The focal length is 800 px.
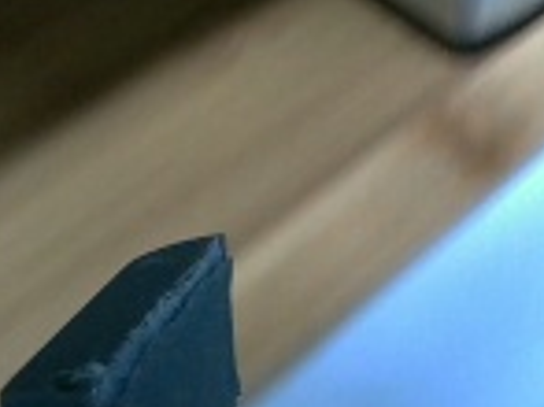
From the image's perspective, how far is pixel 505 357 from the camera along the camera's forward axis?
0.138 m

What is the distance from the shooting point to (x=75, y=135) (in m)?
0.183

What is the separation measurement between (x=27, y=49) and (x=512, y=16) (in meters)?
0.111

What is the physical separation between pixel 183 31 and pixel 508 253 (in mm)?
93

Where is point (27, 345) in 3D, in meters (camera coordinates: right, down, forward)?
(-0.043, 0.026, 0.156)

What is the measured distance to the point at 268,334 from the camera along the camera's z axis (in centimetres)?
14.6

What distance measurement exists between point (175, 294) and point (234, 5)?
125mm

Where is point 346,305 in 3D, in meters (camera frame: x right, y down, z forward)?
(0.014, 0.019, 0.148)

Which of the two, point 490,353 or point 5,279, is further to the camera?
point 5,279

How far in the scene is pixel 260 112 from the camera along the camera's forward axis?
0.580ft

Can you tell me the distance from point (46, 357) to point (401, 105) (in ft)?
0.364

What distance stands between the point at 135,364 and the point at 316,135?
10.2 cm

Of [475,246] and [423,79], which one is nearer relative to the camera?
[475,246]

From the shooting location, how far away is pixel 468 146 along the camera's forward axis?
159 millimetres

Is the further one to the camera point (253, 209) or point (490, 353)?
point (253, 209)

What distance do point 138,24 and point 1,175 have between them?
1.88 inches

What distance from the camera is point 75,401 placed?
70 millimetres

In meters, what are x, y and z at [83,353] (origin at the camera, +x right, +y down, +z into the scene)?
(-0.016, 0.014, 0.076)

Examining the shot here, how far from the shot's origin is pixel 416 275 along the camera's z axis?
0.496 feet

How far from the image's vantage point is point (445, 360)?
0.140m

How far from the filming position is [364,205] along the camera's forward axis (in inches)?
6.16
